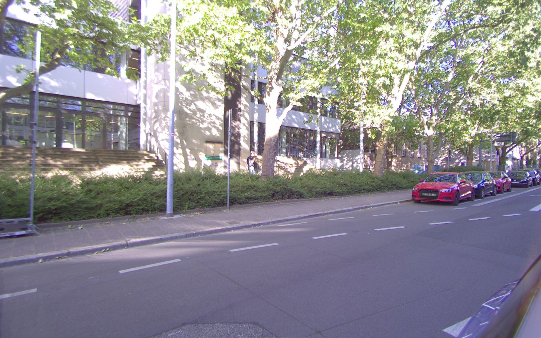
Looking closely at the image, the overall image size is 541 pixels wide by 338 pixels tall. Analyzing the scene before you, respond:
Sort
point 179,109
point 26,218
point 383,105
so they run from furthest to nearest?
point 179,109
point 383,105
point 26,218

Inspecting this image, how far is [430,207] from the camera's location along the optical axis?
11027 millimetres

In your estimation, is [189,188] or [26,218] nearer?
[26,218]

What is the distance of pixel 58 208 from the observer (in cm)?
658

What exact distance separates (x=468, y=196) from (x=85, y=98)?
22.2m

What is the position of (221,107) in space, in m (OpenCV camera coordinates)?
(-2.98, -3.69, 18.43)

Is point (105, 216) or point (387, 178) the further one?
point (387, 178)

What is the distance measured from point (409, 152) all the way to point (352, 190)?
45.0m

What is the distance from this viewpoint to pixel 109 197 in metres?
7.46

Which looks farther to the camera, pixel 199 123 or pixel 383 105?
pixel 199 123

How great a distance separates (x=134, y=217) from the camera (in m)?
7.52

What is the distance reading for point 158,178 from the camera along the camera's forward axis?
29.9ft

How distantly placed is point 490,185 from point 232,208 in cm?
1509

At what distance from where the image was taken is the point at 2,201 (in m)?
6.10

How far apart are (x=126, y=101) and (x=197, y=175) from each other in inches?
488

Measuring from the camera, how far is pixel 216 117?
18177 mm

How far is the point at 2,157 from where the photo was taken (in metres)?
11.6

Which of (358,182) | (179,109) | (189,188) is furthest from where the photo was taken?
(179,109)

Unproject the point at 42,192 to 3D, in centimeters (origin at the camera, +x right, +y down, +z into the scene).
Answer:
(-533, 61, 666)

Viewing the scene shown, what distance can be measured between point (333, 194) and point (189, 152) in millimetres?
8935

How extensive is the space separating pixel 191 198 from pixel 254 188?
8.26 ft

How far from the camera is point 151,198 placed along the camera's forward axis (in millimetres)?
8131

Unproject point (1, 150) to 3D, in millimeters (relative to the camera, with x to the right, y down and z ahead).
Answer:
(-11418, -629, 12049)
